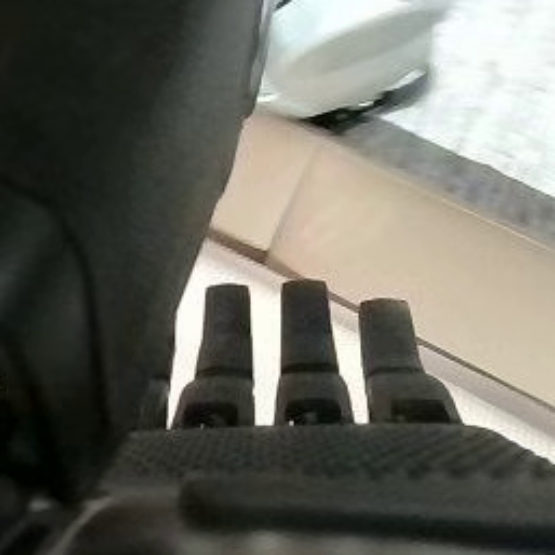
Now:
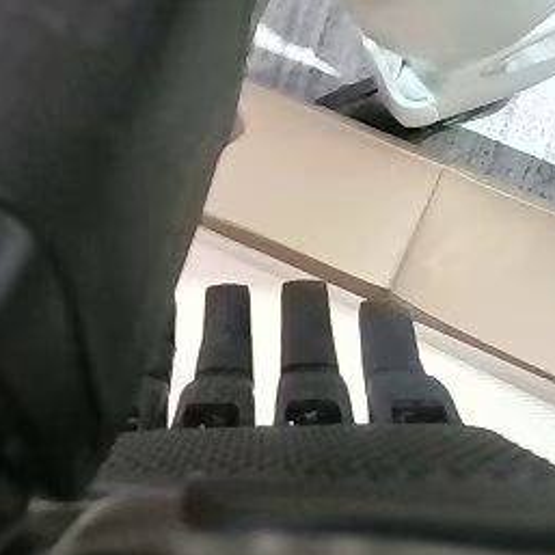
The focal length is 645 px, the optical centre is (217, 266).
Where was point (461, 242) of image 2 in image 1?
[331, 214]
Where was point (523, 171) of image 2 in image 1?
[427, 161]
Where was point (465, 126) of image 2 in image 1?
[375, 118]
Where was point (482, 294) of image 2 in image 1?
[349, 260]
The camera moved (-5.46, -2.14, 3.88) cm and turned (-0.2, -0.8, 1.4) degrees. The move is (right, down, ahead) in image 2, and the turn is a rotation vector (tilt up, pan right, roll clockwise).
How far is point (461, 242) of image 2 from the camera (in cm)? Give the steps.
In image 1: (331, 214)
Lens distortion: small
With the camera's turn undone = (331, 214) rotated by (0.2, 0.8, -1.4) degrees = (339, 209)
Disparity in x = 339 - 461 = -122 px
Pixels from centre = 339 - 217 = 122 px
Depth = (focal length * move right - pixels from centre * move ahead) / disparity = (645 * (-5.46) - 122 * 3.88) / (-122) = (-3521.7 - 473.36) / (-122) = -3995.06 / (-122) = 32.7 cm
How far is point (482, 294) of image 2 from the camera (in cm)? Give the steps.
In image 1: (349, 260)
Lens distortion: small
With the camera's turn undone = (349, 260) rotated by (0.2, 0.8, -1.4) degrees = (358, 254)
Disparity in x = 358 - 482 = -124 px
Pixels from centre = 358 - 217 = 141 px
Depth = (focal length * move right - pixels from centre * move ahead) / disparity = (645 * (-5.46) - 141 * 3.88) / (-124) = (-3521.7 - 547.08) / (-124) = -4068.78 / (-124) = 32.8 cm
